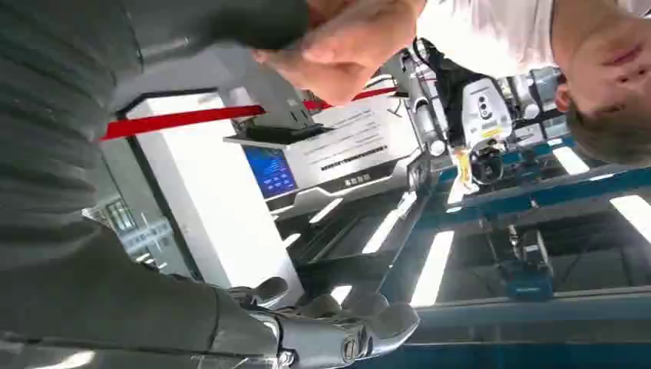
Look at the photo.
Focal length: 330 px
Depth to the surface at (422, 81), please. Tell me briefly.
The depth is 1.96 metres.
From this vantage point, how far off is the surface at (431, 104)? Tell me briefly.
1.99 metres from the camera.
How far do you reckon the surface at (431, 104) is from the surface at (422, 81)? Tell me briefly.
About 0.14 metres, straight-line.
